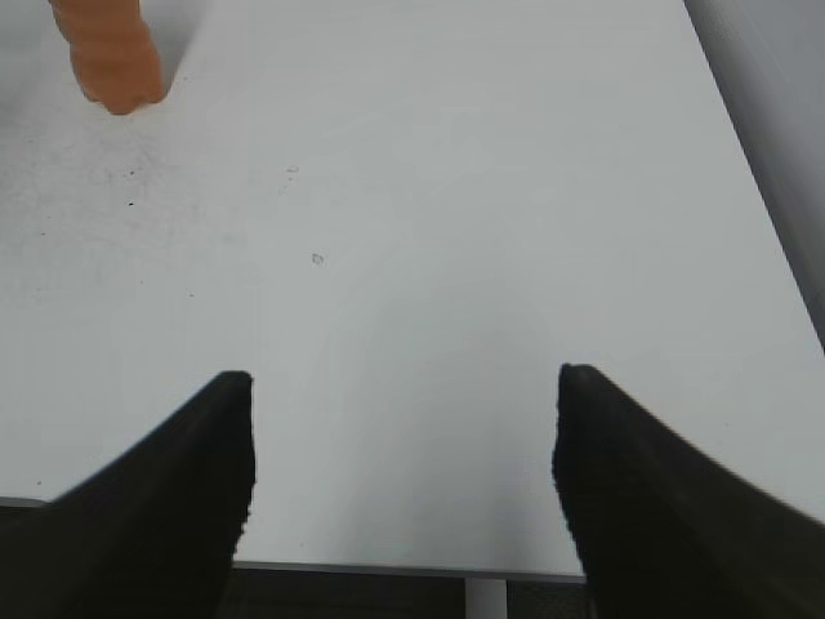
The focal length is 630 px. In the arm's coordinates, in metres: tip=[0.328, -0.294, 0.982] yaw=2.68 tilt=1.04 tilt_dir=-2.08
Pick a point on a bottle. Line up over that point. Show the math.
Bottle: at (116, 61)
Going straight down, the gripper lands at: (364, 609)
Error right in the picture ≈ -0.184 m
Error up in the picture ≈ 0.346 m
Picture right, in the arm's axes = (cos(yaw), sin(yaw)) = (cos(2.68), sin(2.68)) = (-0.895, 0.445)
Picture up, in the arm's axes = (-sin(yaw), cos(yaw)) = (-0.445, -0.895)
Move = error right * picture right + error up * picture up = -0.184 * (-0.895, 0.445) + 0.346 * (-0.445, -0.895) = (0.011, -0.392) m
Target = tip + move = (0.328, -0.294) + (0.011, -0.392) = (0.339, -0.686) m
Distance to move = sqrt(0.011^2 + (-0.392)^2) = 0.392 m
Lined up before moving (within 0.02 m)? 0.392 >= 0.02, so no
